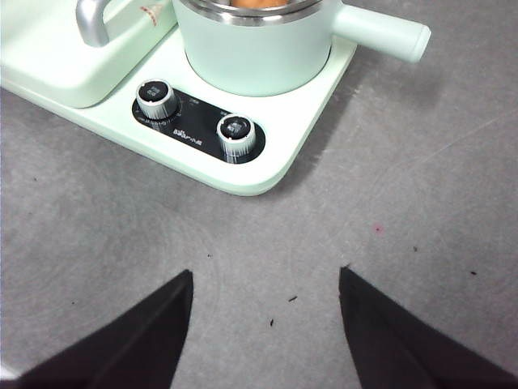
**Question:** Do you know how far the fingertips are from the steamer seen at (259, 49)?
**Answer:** 23.7 centimeters

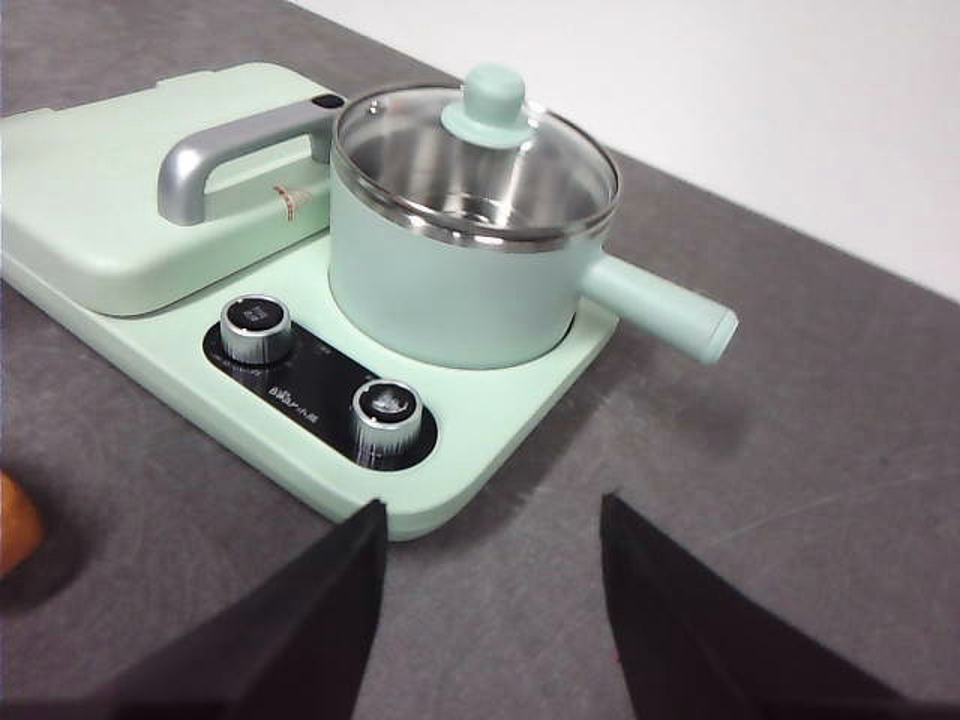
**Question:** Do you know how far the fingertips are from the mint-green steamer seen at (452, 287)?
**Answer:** 22.1 centimeters

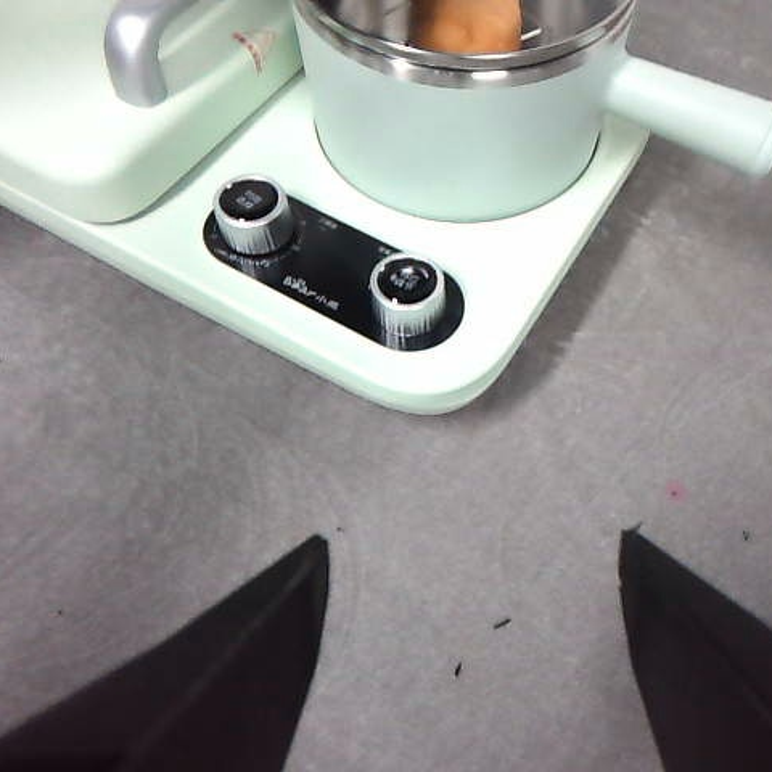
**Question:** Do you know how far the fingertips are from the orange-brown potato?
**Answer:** 26.9 centimeters

